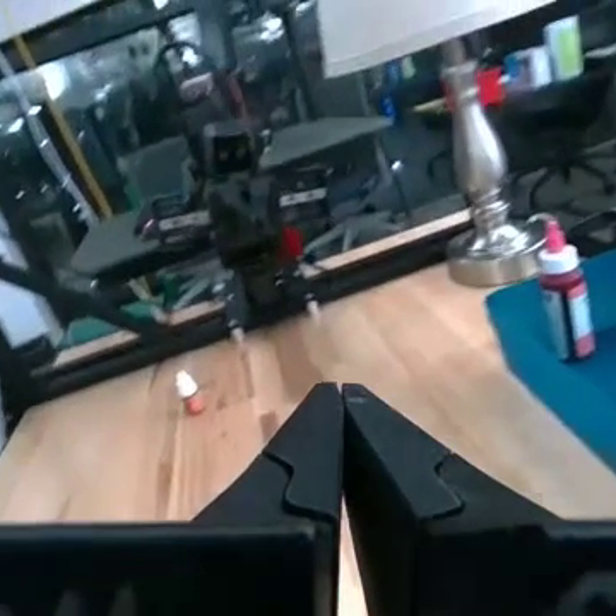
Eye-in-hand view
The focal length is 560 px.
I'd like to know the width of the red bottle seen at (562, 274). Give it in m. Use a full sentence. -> The real-world width of the red bottle seen at (562, 274) is close to 0.033 m.
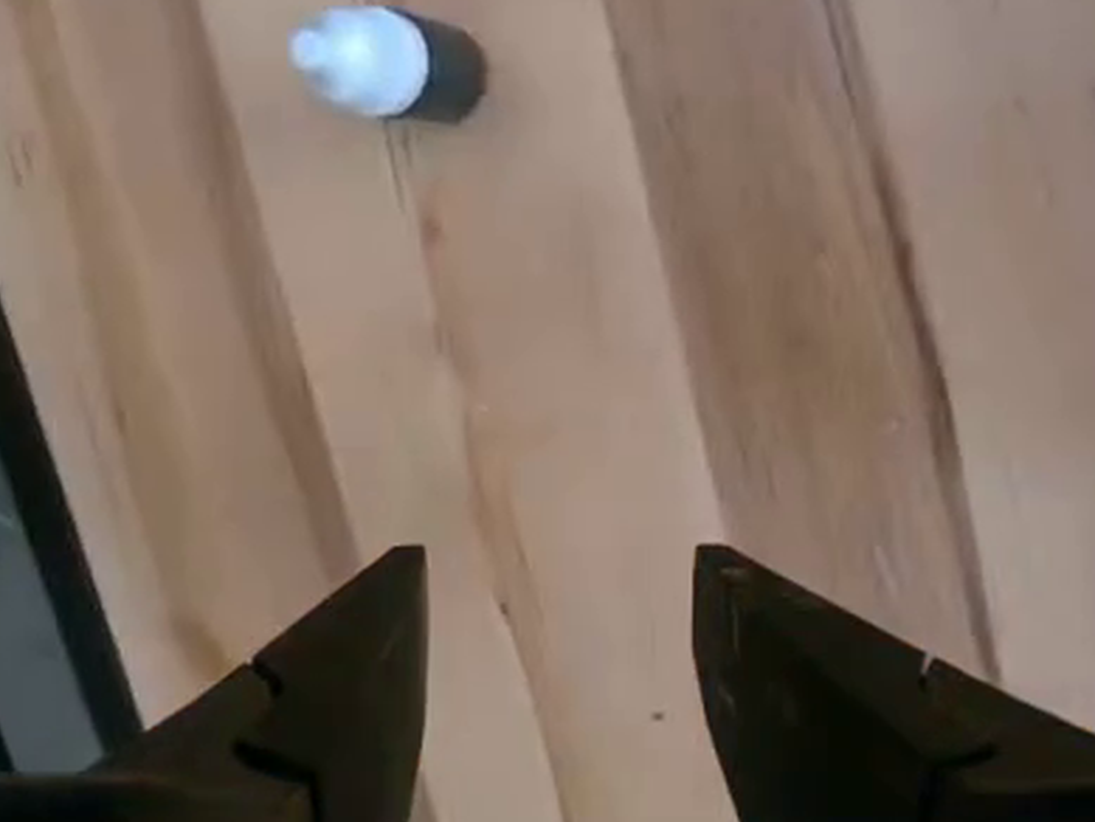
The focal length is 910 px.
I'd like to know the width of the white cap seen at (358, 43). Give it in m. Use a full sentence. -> The real-world width of the white cap seen at (358, 43) is close to 0.017 m.
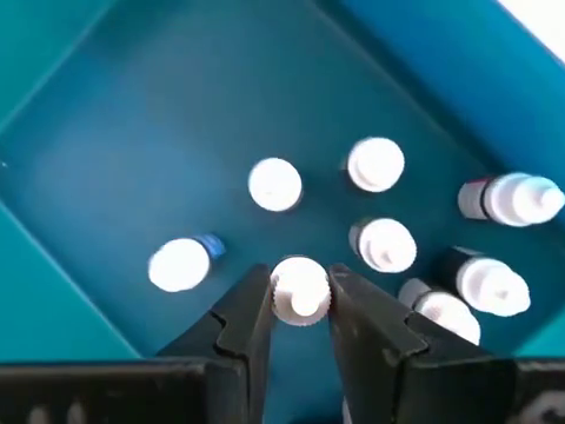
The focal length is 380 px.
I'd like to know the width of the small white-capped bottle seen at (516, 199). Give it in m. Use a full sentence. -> The real-world width of the small white-capped bottle seen at (516, 199) is close to 0.017 m.
